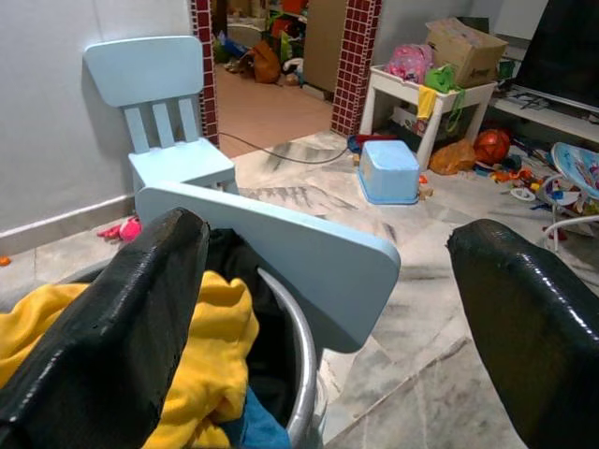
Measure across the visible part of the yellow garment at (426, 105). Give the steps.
Physical size ≈ 13.7 cm
Edges: (425, 118), (428, 87)
Size in the image = sqrt((428 - 425)^2 + (118 - 87)^2) = 31 px
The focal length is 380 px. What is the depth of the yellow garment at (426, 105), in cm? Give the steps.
Distance = focal length * physical size / size in the image = 380 * 13.7 / 31 = 167.9 cm
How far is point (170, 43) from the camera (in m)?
1.223
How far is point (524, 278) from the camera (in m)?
0.071
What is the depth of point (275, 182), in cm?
169.7
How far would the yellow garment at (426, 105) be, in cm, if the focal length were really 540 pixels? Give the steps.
Distance = focal length * physical size / size in the image = 540 * 13.7 / 31 = 238.6 cm
